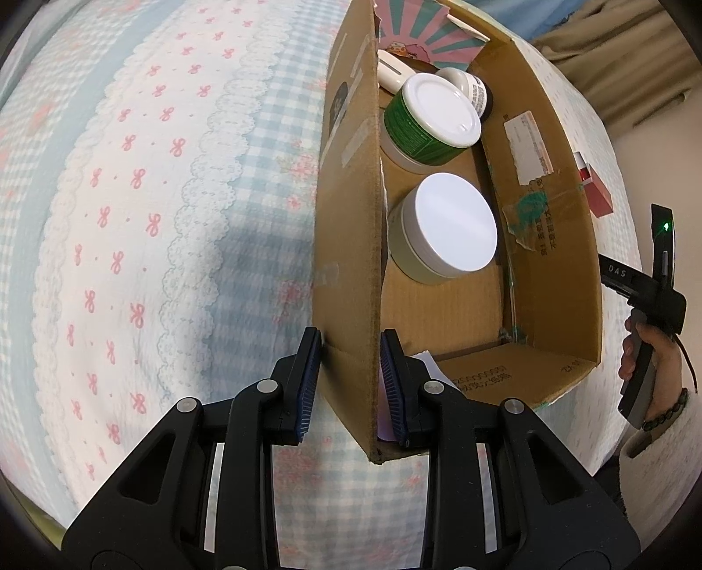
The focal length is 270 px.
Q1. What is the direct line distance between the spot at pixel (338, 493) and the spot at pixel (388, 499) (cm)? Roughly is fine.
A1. Around 4 centimetres.

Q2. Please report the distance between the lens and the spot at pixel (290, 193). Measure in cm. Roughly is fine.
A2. Roughly 18 centimetres from the viewpoint.

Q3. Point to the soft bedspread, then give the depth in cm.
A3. (153, 219), 15 centimetres

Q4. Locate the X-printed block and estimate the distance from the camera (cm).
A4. I'd need a view that shows the X-printed block, and this one doesn't.

